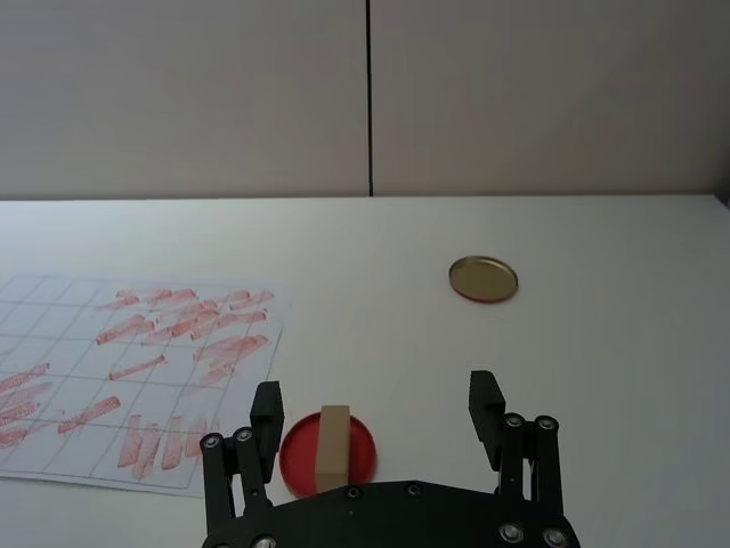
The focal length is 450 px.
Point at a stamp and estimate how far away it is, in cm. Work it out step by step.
Position in the image: (333, 446)
Opposite edges: (318, 448), (348, 449)
Apparent size = sqrt((348 - 318)^2 + (449 - 448)^2) = 30 px
Physical size ≈ 1.8 cm
Distance from the camera = focal length * physical size / apparent size = 450 * 1.8 / 30 = 27.0 cm
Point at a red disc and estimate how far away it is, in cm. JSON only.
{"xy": [299, 456], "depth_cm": 30.3}
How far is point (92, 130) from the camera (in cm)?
52.0
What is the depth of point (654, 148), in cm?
51.6
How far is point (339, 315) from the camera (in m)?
0.409
